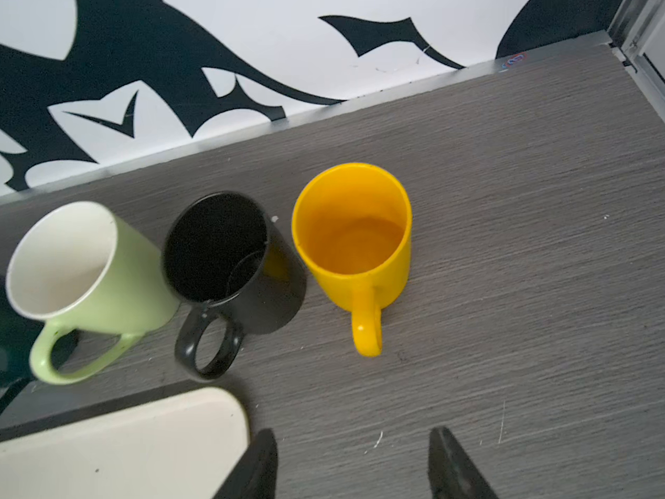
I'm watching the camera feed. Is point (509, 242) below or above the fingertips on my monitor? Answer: above
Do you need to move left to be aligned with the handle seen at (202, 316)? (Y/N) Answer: Y
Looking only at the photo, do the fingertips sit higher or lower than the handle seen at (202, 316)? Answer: lower
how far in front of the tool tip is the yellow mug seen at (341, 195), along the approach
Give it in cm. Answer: 19.8 cm
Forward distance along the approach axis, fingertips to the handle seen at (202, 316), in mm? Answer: 133 mm
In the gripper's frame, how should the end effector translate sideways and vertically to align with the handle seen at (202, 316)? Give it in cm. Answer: 10.0 cm to the left / 6.3 cm down
